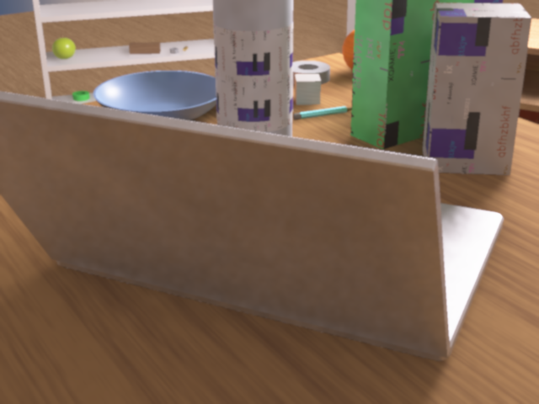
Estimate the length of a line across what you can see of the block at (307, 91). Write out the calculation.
True span ≈ 4.1 cm
Edge pixels: (307, 74), (307, 103)
Span in pixels = 103 − 74 = 29 px
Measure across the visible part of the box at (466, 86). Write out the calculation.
True span ≈ 9.8 cm
Edge pixels: (428, 84), (521, 91)
Span in pixels = √((521 − 428)² + (91 − 84)²) = 93 px
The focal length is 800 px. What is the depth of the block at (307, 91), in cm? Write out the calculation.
Distance from the camera = focal length × true span ÷ span in pixels = 800 × 4.1 ÷ 29 = 113.1 cm
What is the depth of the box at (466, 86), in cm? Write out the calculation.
Distance from the camera = focal length × true span ÷ span in pixels = 800 × 9.8 ÷ 93 = 84.3 cm
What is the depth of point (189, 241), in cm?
57.8
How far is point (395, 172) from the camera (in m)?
0.420
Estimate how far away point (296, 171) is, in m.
0.453
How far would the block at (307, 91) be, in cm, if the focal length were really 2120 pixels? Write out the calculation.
Distance from the camera = focal length × true span ÷ span in pixels = 2120 × 4.1 ÷ 29 = 299.7 cm
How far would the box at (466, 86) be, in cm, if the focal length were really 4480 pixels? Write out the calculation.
Distance from the camera = focal length × true span ÷ span in pixels = 4480 × 9.8 ÷ 93 = 472.1 cm
